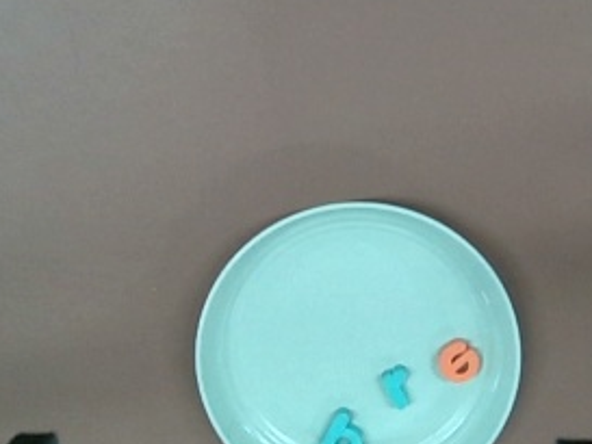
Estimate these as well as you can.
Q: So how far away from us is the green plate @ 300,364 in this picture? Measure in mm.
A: ~545 millimetres.
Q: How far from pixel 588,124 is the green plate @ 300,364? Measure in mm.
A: ~235 millimetres.
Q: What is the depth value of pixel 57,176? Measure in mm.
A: ~537 millimetres.
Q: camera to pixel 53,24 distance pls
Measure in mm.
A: ~514 millimetres.
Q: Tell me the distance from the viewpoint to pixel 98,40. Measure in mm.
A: ~513 millimetres.
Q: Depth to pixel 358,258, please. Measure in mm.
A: ~525 millimetres.
